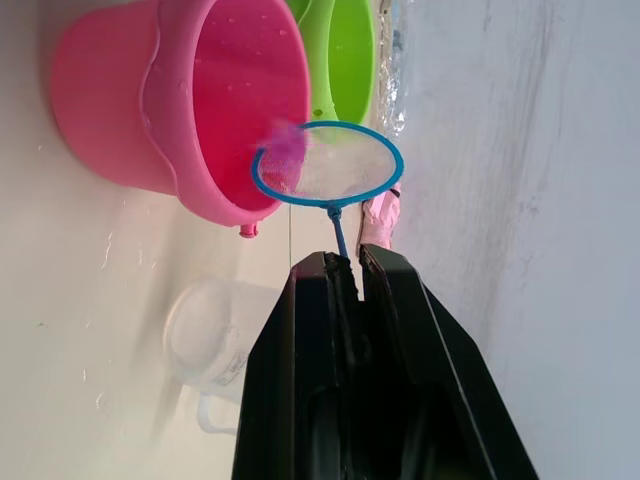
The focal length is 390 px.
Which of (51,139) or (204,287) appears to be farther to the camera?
(204,287)

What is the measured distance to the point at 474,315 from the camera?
84.9 cm

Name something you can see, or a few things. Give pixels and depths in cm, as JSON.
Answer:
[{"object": "pink fish", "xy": [287, 148], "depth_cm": 18.7}]

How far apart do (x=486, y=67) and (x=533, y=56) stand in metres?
0.077

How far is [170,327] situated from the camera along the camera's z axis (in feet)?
0.932

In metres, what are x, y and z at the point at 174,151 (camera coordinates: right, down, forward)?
(-0.054, -0.032, 0.147)

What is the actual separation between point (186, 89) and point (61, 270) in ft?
0.423

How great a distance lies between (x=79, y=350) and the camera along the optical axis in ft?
0.724

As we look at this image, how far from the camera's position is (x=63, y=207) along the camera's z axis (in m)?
0.194

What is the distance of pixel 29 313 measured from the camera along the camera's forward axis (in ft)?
0.620

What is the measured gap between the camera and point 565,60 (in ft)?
2.145

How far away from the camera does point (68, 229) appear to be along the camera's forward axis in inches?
7.86

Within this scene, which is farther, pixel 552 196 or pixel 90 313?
pixel 552 196

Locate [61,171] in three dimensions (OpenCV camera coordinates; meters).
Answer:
(-0.124, -0.032, 0.188)

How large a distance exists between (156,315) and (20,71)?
16.7 cm

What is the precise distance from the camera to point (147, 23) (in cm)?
13.7

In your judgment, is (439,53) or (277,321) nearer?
(277,321)

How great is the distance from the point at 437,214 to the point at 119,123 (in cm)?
73.5
